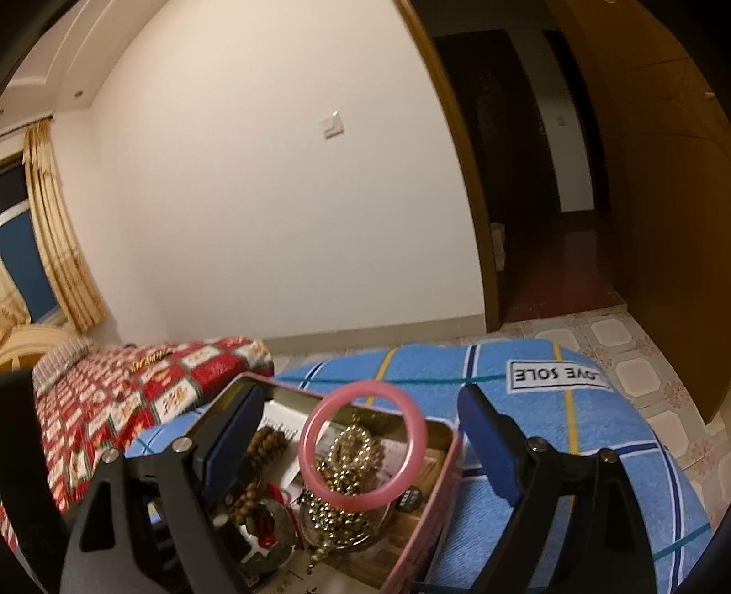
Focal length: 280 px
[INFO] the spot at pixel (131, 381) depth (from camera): 0.45 m
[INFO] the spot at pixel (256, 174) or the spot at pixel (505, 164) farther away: the spot at pixel (505, 164)
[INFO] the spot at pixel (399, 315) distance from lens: 1.34 m
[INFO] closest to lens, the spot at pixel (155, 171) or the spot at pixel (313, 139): the spot at pixel (313, 139)
